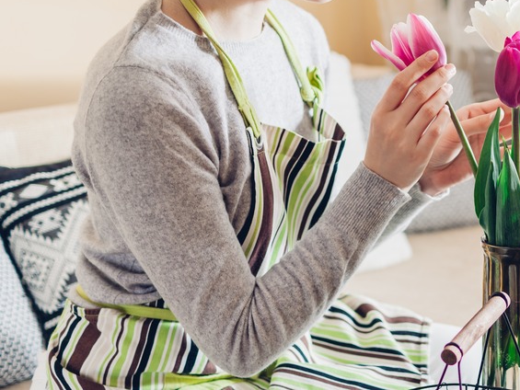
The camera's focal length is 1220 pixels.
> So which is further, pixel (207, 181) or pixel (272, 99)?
pixel (272, 99)
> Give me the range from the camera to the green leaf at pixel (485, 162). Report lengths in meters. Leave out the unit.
1.57
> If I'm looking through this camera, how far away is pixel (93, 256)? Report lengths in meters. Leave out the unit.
1.93
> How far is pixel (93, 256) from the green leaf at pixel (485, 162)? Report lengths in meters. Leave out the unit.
0.70
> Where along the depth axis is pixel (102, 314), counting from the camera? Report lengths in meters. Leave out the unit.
1.91
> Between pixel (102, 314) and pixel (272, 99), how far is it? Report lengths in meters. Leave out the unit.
0.44
